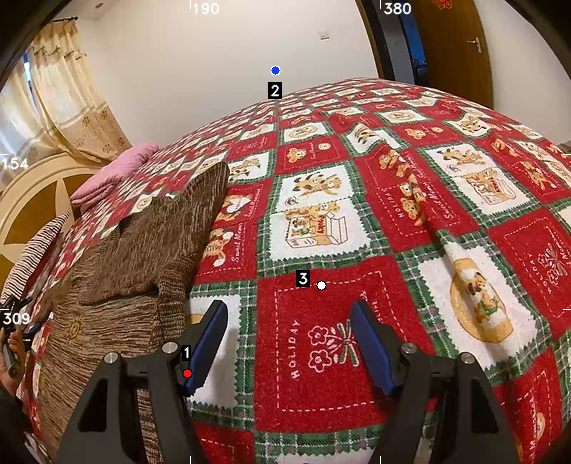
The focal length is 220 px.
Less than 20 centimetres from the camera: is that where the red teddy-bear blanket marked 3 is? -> yes
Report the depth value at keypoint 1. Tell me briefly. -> Estimated at 6.5 centimetres.
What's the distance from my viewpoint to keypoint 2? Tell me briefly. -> That's 148.8 centimetres.
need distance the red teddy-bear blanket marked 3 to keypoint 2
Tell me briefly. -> About 209.0 centimetres apart.
